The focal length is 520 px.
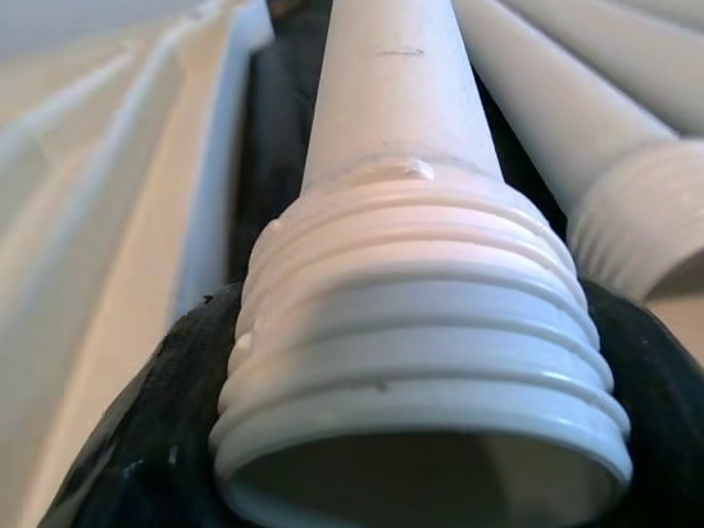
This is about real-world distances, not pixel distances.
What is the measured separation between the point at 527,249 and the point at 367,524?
0.141 ft

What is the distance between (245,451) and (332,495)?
0.020 meters

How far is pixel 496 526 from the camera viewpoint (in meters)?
0.070

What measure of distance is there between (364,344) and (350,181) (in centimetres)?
2.5

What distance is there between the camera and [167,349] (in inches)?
2.73

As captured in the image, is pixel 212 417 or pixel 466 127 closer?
pixel 212 417

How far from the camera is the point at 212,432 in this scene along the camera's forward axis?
0.061 m

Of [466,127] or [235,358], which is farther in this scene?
[466,127]

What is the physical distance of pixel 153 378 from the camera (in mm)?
65

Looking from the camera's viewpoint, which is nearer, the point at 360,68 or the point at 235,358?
the point at 235,358

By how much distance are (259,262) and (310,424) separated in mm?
26

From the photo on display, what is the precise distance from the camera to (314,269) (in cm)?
6.1

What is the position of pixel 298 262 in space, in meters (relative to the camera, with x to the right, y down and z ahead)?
(-0.006, 0.000, 0.063)

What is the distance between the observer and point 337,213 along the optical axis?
64 mm

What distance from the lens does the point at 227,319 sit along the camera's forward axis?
0.074 m

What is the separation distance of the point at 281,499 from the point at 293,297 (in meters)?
0.027

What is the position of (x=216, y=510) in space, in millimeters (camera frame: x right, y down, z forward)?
(-16, 29, 61)

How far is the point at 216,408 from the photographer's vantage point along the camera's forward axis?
0.207 ft

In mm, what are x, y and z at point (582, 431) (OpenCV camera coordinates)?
(24, 17, 53)

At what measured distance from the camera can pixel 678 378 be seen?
0.061 meters
